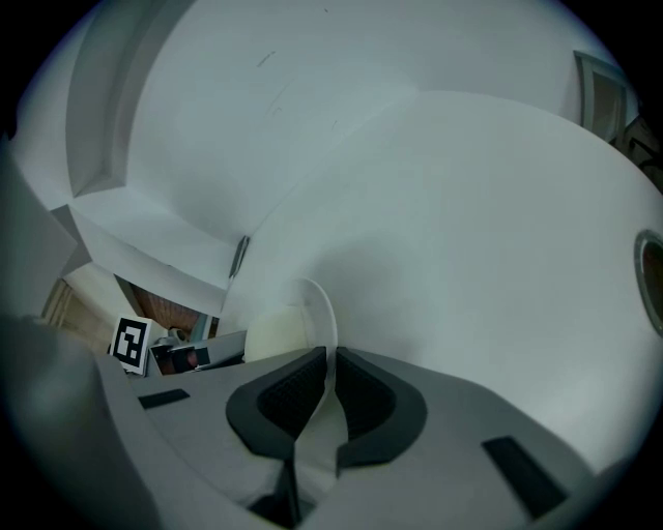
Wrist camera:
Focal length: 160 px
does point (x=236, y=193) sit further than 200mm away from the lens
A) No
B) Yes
B
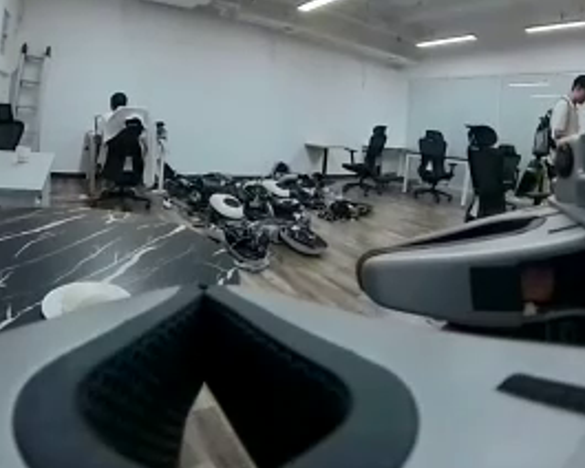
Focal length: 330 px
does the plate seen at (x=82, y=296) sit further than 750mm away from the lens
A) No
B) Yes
A
